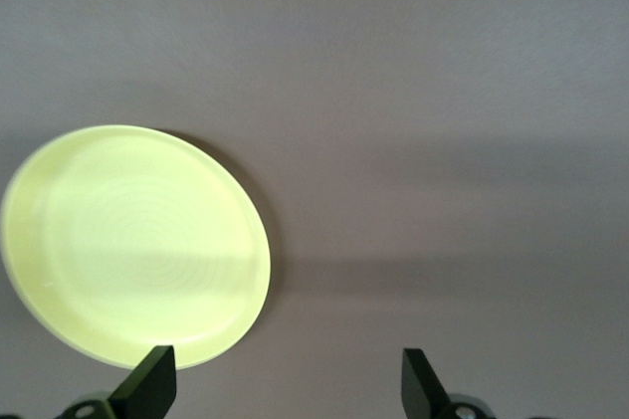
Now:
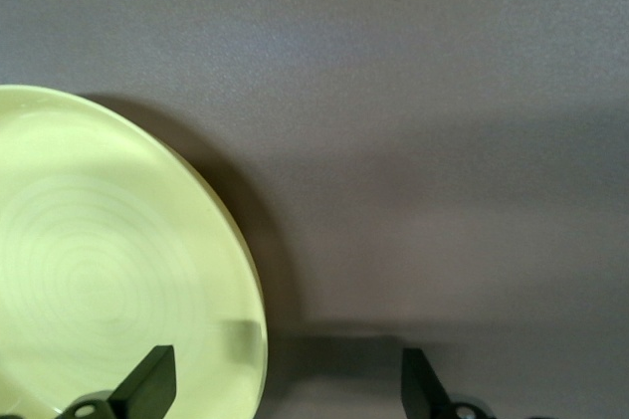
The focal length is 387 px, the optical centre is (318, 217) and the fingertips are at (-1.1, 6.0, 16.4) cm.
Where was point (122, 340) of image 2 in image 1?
[165, 280]
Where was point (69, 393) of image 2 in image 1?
[119, 317]
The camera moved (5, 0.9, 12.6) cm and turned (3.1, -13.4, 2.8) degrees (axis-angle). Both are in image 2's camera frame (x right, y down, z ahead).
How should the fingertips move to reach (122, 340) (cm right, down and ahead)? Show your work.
Same point in image 1: (165, 280)
Lens distortion: small
Corrected for the turn = (165, 280) rotated by (-3.1, 13.4, -2.8) degrees = (265, 302)
Parallax in x = 265 - 122 = 143 px
Pixels from centre = 265 - 318 = -53 px
Depth = (focal length * move right - pixels from centre * move ahead) / parallax = (387 * 5 - (-53) * 12.6) / 143 = (1935 - (-667.8)) / 143 = 2602.8 / 143 = 18.2 cm
Right of the camera = (x - centre x) * depth / focal length = (122 - 318) * 18.2 / 387 = -9.2 cm
Down from the camera = (y - centre y) * depth / focal length = (340 - 217) * 18.2 / 387 = 5.8 cm
Offset = (right, down, depth) - fingertips = (-9.2, 5.8, 18.2) - (-1.1, 6.0, 16.4) = (-8.1, -0.2, 1.8) cm
Between the fingers? no
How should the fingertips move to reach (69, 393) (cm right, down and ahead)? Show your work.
Same point in image 1: (119, 317)
Lens distortion: small
Corrected for the turn = (119, 317) rotated by (-3.1, 13.4, -2.8) degrees = (226, 337)
Parallax in x = 226 - 69 = 157 px
Pixels from centre = 226 - 318 = -92 px
Depth = (focal length * move right - pixels from centre * move ahead) / parallax = (387 * 5 - (-92) * 12.6) / 157 = (1935 - (-1159.2)) / 157 = 3094.2 / 157 = 19.7 cm
Right of the camera: about -12.9 cm
Down from the camera: about 9.1 cm
Offset = (right, down, depth) - fingertips = (-12.9, 9.1, 19.7) - (-1.1, 6.0, 16.4) = (-11.8, 3.1, 3.3) cm
Between the fingers? no
